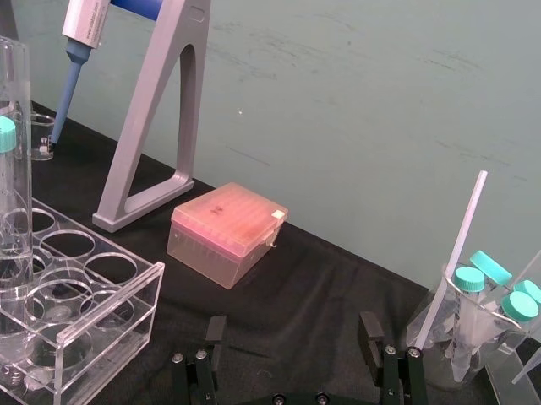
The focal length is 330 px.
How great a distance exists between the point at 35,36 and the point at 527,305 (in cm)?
114.9

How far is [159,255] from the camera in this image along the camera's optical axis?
340 millimetres

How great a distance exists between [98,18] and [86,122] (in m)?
0.700

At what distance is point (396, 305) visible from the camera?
1.300 feet

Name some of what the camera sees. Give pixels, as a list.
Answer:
- clear glass flask [439,337]

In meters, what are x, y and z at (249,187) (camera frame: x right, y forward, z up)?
(-0.058, 0.812, 0.049)

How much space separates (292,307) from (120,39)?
78.0 centimetres

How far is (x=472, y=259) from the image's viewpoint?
0.996 ft

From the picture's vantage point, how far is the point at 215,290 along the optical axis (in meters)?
0.322

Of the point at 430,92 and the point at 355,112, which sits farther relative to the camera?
the point at 355,112

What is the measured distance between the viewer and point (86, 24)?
29.8cm

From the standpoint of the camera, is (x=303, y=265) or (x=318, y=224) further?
(x=318, y=224)

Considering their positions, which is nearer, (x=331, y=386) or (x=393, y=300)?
(x=331, y=386)

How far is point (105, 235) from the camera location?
33.7 centimetres

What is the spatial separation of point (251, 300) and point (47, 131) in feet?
1.082

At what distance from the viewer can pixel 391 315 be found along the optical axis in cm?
37.6

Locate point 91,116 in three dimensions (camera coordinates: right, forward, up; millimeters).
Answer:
(-492, 893, 249)

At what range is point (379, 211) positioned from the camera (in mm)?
723
